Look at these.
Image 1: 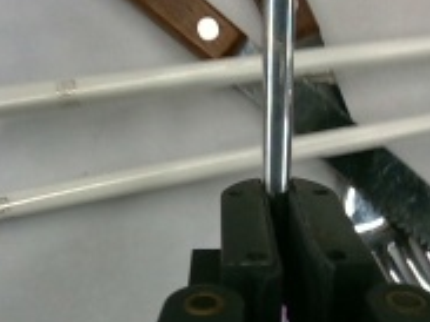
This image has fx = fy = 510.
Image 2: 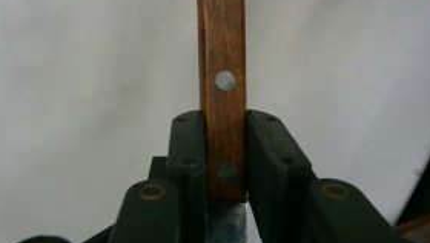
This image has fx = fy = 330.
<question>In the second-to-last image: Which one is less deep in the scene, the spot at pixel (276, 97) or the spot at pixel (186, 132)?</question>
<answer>the spot at pixel (276, 97)</answer>
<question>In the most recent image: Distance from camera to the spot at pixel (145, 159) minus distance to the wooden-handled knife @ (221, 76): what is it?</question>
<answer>roughly 60 millimeters</answer>
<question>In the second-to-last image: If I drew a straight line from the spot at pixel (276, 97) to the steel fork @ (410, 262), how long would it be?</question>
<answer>roughly 77 millimeters</answer>
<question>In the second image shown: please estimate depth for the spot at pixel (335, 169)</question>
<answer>roughly 165 millimeters</answer>
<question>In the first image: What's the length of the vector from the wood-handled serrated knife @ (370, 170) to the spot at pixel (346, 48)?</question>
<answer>roughly 36 millimeters</answer>
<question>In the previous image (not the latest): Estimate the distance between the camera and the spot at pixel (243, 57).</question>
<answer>roughly 145 millimeters</answer>
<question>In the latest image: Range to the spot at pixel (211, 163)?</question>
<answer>roughly 89 millimeters</answer>
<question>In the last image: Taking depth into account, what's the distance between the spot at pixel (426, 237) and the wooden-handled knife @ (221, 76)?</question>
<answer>roughly 142 millimeters</answer>
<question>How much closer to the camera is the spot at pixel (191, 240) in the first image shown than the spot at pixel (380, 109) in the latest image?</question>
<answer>28 millimeters</answer>
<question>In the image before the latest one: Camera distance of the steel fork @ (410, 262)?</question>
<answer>roughly 141 millimeters</answer>
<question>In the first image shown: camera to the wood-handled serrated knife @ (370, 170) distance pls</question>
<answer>roughly 142 millimeters</answer>
